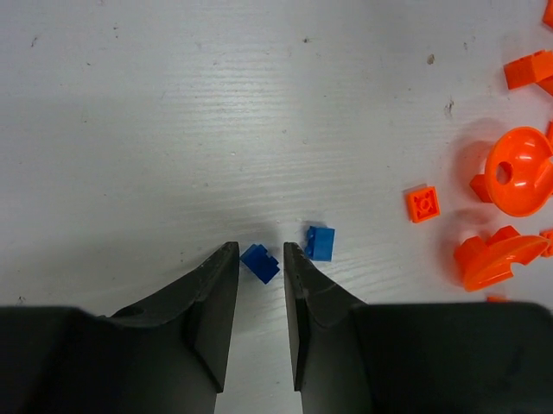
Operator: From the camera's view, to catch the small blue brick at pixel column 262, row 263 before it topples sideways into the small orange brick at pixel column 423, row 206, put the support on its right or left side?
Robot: right
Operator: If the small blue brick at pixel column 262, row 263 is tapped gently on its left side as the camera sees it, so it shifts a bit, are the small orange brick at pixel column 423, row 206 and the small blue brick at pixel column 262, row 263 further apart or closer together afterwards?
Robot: closer together
